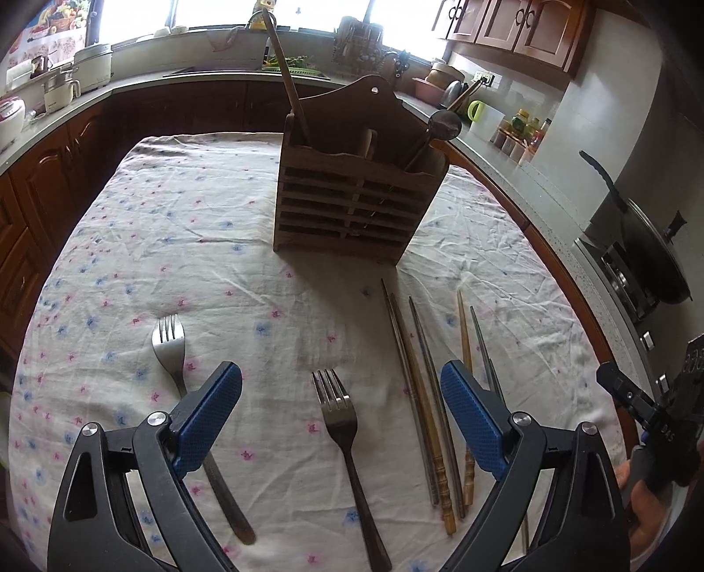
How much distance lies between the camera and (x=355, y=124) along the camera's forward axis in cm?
23.2

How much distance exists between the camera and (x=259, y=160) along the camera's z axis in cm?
39.8

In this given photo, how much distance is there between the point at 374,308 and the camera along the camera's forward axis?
261mm

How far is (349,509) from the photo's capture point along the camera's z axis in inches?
5.54

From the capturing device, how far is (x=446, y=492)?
156 mm

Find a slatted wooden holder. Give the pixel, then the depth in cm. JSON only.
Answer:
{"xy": [352, 206], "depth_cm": 24.4}

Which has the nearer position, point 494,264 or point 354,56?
point 494,264

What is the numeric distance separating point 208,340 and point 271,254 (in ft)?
0.37

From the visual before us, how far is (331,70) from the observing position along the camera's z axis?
1.20 metres

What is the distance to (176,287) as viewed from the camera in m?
0.22

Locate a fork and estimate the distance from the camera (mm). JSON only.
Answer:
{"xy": [169, 352], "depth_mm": 170}

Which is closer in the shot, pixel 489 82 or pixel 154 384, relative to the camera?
pixel 154 384

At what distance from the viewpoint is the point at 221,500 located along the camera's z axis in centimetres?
12.5

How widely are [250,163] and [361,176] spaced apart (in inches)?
10.08

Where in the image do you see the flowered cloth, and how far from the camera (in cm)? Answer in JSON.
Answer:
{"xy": [175, 229], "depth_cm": 26.3}

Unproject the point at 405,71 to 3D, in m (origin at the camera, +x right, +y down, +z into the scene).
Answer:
(0.411, -1.340, 1.244)

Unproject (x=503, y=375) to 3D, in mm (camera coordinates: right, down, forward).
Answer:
(177, 93, 242)

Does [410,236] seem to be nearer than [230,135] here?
Yes

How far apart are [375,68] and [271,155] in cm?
132.8

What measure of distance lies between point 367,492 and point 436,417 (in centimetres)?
8.7
